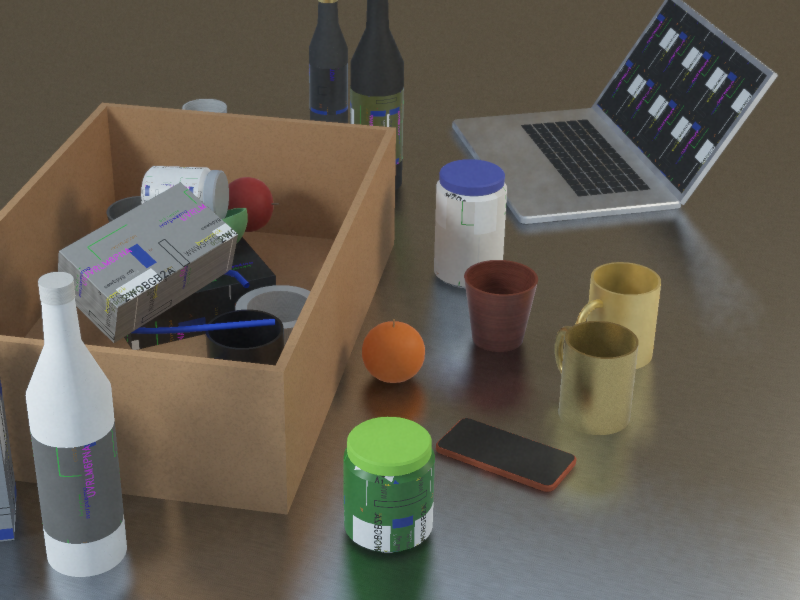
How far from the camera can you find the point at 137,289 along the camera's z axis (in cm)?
152.5

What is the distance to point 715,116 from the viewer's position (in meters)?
2.096

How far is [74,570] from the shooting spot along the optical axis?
138.7 cm

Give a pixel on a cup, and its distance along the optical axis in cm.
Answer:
(499, 312), 171.5 cm

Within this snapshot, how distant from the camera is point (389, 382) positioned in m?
1.678

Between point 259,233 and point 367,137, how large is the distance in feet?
0.704

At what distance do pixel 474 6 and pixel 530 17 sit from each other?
121mm

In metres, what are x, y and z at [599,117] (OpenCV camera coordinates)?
(0.320, -0.293, 2.354)

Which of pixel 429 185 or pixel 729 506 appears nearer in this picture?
pixel 729 506

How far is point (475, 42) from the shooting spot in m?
2.682

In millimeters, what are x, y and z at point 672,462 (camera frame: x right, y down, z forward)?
(291, 173, 1565)

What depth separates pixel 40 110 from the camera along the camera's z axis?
2.373 m

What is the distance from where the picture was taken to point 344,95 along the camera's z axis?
2272 millimetres

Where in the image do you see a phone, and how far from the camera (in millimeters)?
(506,454), 1559 millimeters

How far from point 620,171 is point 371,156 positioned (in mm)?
443

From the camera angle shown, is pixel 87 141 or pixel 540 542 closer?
pixel 540 542

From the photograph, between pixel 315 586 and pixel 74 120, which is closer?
pixel 315 586

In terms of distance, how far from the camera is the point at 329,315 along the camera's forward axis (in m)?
1.589

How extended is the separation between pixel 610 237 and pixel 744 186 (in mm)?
277
